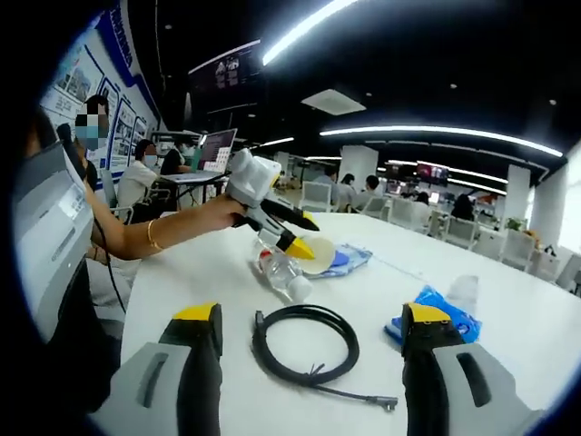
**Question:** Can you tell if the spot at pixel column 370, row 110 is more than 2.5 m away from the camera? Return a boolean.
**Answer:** True

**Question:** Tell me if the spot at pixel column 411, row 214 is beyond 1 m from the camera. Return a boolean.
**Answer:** True

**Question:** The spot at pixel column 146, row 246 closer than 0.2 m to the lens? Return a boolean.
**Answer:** False

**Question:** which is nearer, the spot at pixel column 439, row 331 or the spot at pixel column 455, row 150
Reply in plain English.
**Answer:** Closer: the spot at pixel column 439, row 331

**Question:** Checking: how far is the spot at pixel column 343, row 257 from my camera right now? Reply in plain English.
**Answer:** Close to 0.47 m.

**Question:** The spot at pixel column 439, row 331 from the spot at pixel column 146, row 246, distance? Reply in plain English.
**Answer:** Somewhere around 0.41 m.

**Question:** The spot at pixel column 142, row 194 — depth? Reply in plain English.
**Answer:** I'd say 1.36 m.

